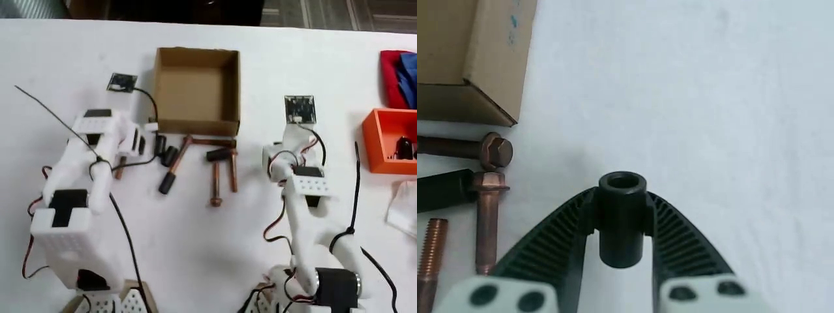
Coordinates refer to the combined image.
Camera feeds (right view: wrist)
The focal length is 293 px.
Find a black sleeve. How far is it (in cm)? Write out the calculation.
Location: (621, 232)
Endpoints: (621, 268), (624, 171)
Size in the image = sqrt((624 - 621)**2 + (268 - 171)**2) = 97 px
True size ~ 4.2 cm
Distance = focal length * true size / size in the image = 293 * 4.2 / 97 = 12.7 cm
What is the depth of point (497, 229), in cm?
15.7
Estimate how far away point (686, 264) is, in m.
0.087
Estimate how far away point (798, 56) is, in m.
0.178
